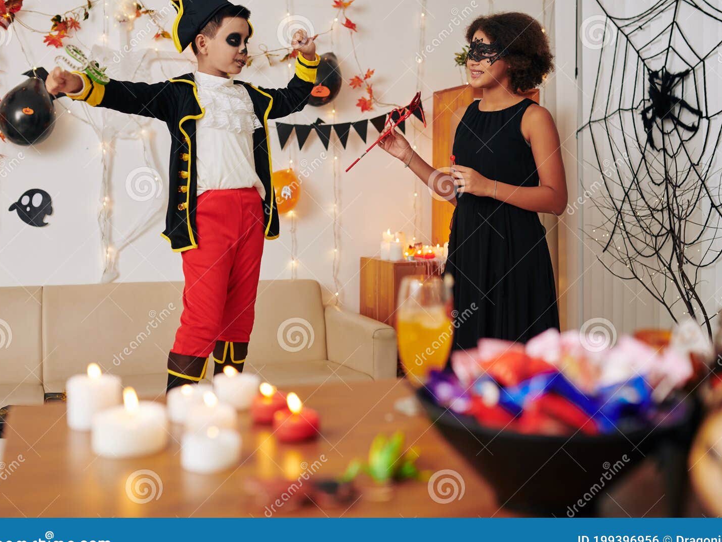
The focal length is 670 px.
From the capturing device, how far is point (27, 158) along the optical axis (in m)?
2.88

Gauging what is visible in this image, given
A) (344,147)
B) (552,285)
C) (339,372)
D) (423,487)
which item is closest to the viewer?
(423,487)

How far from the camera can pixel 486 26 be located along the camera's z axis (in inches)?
73.0

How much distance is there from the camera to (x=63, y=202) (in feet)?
9.66

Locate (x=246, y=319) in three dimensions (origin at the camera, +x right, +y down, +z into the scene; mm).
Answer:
(-358, 152, 2098)

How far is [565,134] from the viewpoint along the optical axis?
265cm

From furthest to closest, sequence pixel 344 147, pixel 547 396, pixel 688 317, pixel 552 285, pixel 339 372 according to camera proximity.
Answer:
1. pixel 344 147
2. pixel 339 372
3. pixel 688 317
4. pixel 552 285
5. pixel 547 396

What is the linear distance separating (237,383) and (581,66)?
6.66 ft

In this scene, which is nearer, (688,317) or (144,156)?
(688,317)

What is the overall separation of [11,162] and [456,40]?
2236 millimetres

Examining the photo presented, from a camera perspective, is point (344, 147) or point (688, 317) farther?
point (344, 147)

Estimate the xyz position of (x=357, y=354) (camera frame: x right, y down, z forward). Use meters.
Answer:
(-0.01, 0.35, 2.82)

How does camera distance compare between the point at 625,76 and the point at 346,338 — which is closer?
the point at 625,76

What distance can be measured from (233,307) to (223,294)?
0.34ft

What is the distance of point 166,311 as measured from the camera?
2908mm

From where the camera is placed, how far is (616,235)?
8.15 feet

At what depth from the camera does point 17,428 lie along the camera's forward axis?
2.69 feet

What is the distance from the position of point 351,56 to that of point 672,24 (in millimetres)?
1611

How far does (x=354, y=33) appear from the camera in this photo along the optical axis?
3.36 m

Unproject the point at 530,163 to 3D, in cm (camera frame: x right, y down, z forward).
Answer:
(46, -29, 182)

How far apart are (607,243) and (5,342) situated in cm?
240

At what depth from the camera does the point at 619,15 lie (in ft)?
7.75

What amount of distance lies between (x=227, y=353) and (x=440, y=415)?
166 centimetres
